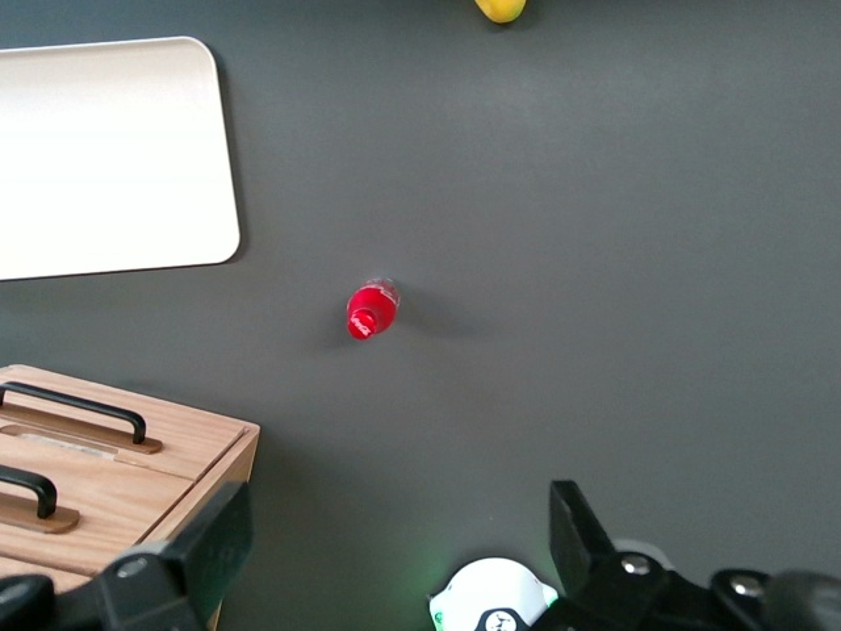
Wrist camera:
For the fingertips to be even with the bottle at x=372, y=305, the arm must advance 39 centimetres.
Compared with the jaws, the bottle at x=372, y=305 is off to the left.
In this camera frame, the fingers aim at the bottle at x=372, y=305 once they move up.
